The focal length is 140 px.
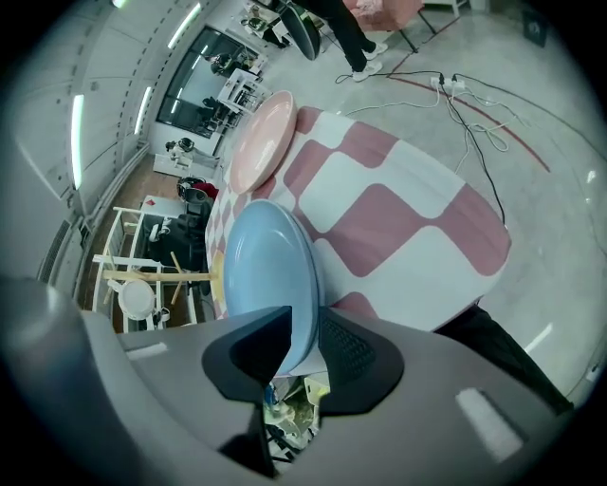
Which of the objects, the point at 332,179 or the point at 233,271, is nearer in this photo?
the point at 332,179

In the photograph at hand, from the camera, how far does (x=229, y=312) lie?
210 millimetres

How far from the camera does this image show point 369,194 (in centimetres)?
13.6

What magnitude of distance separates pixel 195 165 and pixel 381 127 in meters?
4.91

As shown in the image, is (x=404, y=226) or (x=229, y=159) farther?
(x=229, y=159)

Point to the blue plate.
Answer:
(266,270)

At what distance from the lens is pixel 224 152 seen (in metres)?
3.29

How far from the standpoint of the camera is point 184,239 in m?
1.50

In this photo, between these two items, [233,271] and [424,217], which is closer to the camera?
[424,217]

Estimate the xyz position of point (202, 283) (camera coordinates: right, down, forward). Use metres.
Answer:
(-1.253, 0.550, 1.500)

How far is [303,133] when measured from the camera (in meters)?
0.21

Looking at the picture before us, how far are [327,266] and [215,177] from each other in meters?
4.40

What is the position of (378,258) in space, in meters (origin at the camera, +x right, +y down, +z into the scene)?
(0.070, 0.019, 0.125)

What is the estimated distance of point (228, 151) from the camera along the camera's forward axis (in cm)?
302.6

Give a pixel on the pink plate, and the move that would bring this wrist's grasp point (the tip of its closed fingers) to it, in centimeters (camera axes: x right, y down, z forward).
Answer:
(262, 142), offset (-10.0, -29.4, 20.7)

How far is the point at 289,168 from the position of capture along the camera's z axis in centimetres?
22.7

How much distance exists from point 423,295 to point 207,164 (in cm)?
524.1

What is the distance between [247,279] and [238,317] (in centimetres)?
13.3

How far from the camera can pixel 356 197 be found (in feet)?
0.48
